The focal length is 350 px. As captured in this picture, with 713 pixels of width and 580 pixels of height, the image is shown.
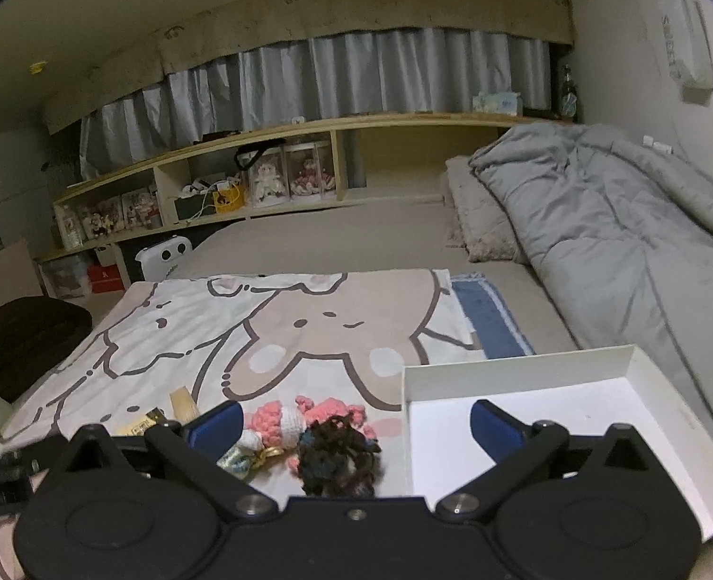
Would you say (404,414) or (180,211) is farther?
(180,211)

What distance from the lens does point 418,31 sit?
44.51 inches

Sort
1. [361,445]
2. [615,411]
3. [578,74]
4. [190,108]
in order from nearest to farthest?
[361,445], [615,411], [578,74], [190,108]

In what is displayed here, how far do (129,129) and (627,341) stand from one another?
1.975 metres

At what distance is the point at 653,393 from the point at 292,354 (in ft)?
1.610

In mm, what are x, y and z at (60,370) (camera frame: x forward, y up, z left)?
(455, -131, 534)

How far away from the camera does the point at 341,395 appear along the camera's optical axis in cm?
41.3

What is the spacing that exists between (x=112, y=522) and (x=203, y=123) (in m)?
1.695

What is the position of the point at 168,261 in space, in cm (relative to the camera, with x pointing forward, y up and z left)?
(114.6, 11.3, 68.0)

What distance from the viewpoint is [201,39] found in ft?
3.739

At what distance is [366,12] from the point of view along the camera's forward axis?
1087 millimetres

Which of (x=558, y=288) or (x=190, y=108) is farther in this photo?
(x=190, y=108)

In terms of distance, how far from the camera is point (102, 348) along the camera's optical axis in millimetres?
517

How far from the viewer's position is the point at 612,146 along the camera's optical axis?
0.666 meters

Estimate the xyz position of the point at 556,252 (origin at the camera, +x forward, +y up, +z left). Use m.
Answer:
(0.572, 0.075, -0.365)

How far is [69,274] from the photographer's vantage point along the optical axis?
1.379m

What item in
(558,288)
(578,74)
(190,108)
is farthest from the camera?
(190,108)

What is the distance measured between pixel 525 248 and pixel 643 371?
0.388m

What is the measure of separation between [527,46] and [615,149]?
81.2 cm

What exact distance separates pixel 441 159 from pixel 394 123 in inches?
13.58

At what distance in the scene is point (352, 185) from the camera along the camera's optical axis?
1.412m

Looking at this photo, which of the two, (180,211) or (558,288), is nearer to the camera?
(558,288)

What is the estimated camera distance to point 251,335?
54.2 cm
